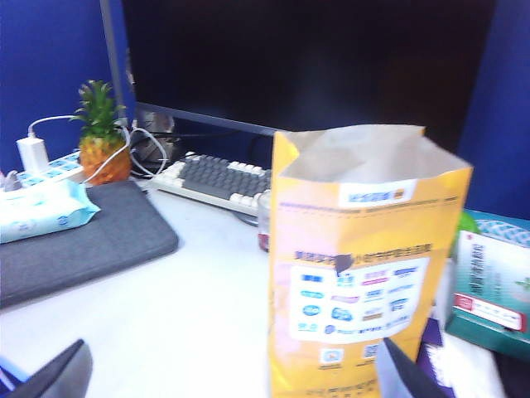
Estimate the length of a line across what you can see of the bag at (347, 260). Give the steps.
Actual size ~ 15.1 cm
Edge pixels: (269, 260), (445, 262)
Size in the image = sqrt((445 - 269)**2 + (262 - 260)**2) = 176 px
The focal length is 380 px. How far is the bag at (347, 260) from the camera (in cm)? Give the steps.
Distance = focal length * actual size / size in the image = 380 * 15.1 / 176 = 32.6 cm
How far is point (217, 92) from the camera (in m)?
0.69
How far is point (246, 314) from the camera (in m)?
0.52
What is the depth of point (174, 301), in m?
0.54
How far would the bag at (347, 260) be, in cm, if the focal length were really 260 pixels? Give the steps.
Distance = focal length * actual size / size in the image = 260 * 15.1 / 176 = 22.3 cm
